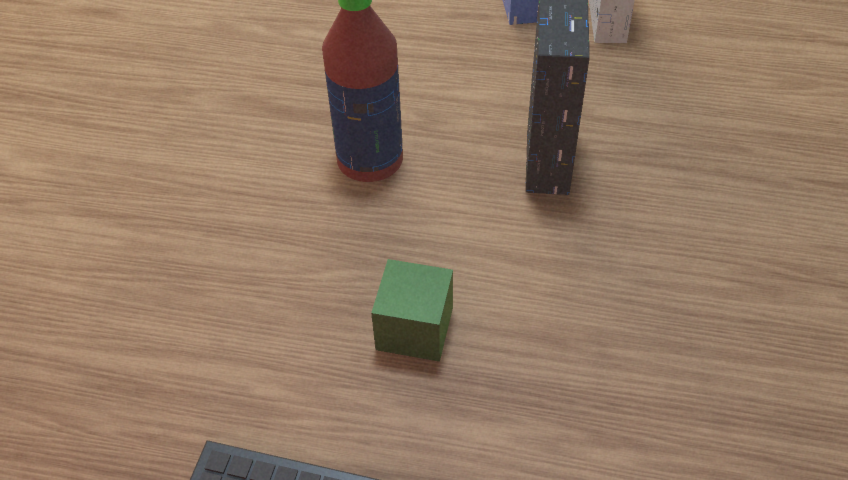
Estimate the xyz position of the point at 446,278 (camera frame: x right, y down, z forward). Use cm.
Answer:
(1.9, 3.3, 81.7)

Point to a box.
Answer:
(556, 94)

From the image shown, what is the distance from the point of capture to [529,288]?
0.88m

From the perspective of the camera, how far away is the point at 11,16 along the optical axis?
115.0 cm

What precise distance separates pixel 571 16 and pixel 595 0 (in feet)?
0.86

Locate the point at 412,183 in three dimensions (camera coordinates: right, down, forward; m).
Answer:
(-0.012, -0.057, 0.966)

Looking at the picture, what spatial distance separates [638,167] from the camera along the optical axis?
0.97 metres

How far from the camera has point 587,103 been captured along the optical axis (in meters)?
1.03

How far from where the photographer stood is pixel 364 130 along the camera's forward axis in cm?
91.1

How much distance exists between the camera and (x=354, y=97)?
0.88m

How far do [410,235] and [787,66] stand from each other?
1.581 ft

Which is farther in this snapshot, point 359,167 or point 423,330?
point 359,167

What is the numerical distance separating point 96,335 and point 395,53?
0.37m

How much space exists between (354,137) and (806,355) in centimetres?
45.7

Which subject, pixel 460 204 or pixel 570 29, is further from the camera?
pixel 460 204

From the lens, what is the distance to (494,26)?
3.672ft

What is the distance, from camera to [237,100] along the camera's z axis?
1.05 meters

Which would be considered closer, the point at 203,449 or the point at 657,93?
the point at 203,449
